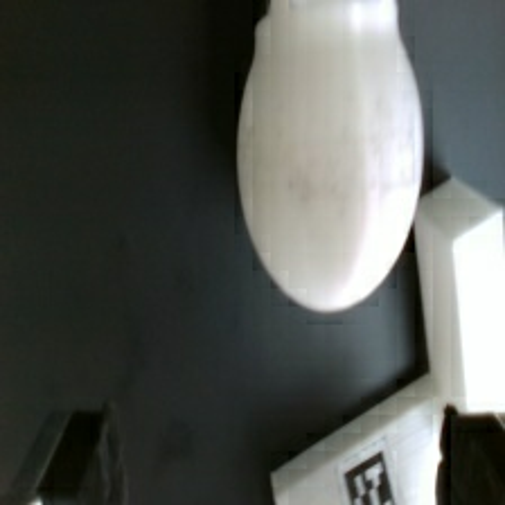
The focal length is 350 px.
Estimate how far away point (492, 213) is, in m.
0.135
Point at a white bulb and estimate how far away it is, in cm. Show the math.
Pixel: (330, 129)
Endpoints: (240, 155), (420, 155)
Size in the image = 420 − 240 = 180 px
True size ≈ 5.3 cm
Distance = focal length × true size ÷ size in the image = 350 × 5.3 ÷ 180 = 10.3 cm
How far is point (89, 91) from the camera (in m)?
0.138
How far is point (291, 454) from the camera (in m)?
0.182
